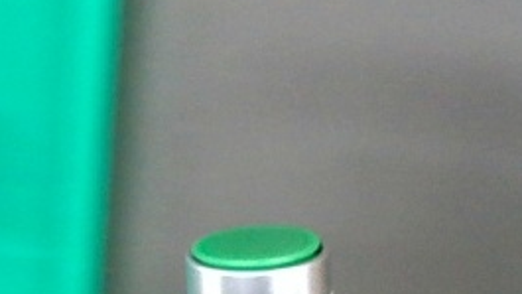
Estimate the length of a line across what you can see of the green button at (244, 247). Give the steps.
Actual span ≈ 2.5 cm
Opposite edges: (194, 247), (320, 247)
Apparent span = 320 - 194 = 126 px
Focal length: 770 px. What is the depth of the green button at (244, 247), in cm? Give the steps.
Depth = focal length · actual span / apparent span = 770 · 2.5 / 126 = 15.3 cm
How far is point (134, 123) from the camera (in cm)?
38.7
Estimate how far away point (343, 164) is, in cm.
39.5
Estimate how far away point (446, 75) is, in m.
0.377
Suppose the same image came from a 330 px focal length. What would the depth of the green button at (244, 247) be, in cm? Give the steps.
Depth = focal length · actual span / apparent span = 330 · 2.5 / 126 = 6.5 cm
